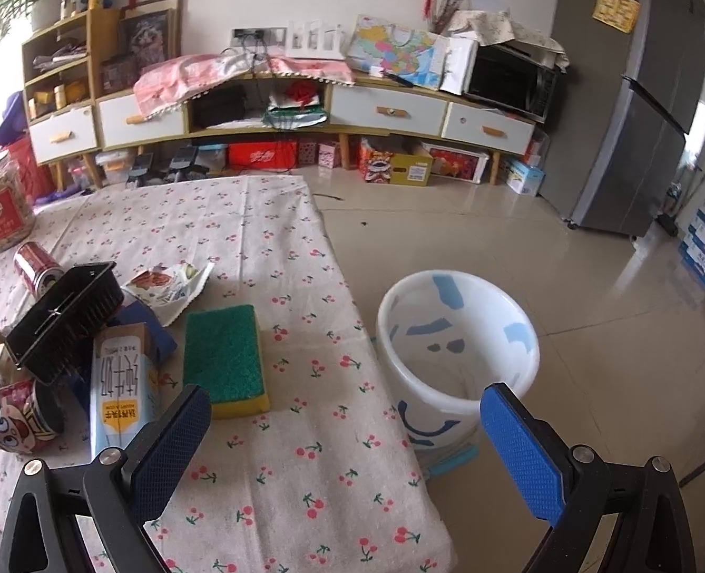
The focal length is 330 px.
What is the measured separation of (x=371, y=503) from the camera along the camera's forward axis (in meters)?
0.184

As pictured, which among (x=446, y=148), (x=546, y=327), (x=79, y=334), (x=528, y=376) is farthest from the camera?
(x=446, y=148)

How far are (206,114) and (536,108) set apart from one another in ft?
4.535

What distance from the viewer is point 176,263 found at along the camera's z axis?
32.4 centimetres

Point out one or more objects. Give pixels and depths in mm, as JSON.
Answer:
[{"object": "white bin", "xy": [454, 345], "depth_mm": 454}, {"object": "green-yellow sponge", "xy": [224, 355], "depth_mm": 218}, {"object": "printed wrapper", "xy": [166, 287], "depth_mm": 289}, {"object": "sideboard", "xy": [292, 108], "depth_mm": 1073}]

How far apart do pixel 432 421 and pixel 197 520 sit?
24.2cm

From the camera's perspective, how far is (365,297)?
2.562 ft

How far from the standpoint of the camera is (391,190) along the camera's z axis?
1247 mm

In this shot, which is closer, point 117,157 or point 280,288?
point 280,288

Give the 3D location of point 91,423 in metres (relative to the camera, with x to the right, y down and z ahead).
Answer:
(-0.167, 0.086, 0.144)

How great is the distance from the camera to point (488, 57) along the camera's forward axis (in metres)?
0.958

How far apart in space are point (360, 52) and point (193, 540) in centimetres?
151.7

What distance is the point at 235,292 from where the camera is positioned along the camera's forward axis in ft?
0.999

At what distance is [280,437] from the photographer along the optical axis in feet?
0.680

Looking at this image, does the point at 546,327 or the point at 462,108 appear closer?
the point at 546,327

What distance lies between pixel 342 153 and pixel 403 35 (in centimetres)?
62.5

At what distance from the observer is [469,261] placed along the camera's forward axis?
971 mm

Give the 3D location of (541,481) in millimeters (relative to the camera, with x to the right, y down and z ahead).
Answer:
(48, 48, 60)
